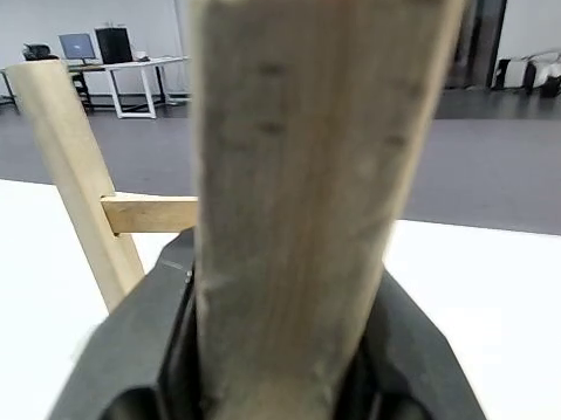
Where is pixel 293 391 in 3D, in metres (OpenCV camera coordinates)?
(0.002, 0.032, 0.063)

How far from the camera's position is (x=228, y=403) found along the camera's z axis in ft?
0.213

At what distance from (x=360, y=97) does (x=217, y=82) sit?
19mm

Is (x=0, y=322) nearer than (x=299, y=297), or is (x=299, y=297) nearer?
(x=299, y=297)

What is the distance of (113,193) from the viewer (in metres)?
0.211

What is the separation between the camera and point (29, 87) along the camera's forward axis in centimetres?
16.6

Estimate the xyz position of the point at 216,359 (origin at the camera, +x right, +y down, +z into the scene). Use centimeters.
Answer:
(-1.1, 2.6, 6.2)

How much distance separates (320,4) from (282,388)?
6.0cm

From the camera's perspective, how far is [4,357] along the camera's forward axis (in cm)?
30.6

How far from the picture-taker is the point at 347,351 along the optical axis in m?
0.061

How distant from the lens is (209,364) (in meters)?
0.062

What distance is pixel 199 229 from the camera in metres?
0.057

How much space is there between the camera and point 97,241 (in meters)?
0.206

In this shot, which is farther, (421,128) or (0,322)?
(0,322)

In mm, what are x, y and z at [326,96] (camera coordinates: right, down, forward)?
(6, -15, 48)

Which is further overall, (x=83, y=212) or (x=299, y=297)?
(x=83, y=212)

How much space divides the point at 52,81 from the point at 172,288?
6.24 inches

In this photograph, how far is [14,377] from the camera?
287 millimetres

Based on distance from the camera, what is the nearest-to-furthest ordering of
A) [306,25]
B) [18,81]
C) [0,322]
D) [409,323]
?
[306,25], [409,323], [18,81], [0,322]

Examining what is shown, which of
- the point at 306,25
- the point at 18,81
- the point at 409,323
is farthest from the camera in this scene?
the point at 18,81

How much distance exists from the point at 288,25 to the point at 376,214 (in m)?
0.029

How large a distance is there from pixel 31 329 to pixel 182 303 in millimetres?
363
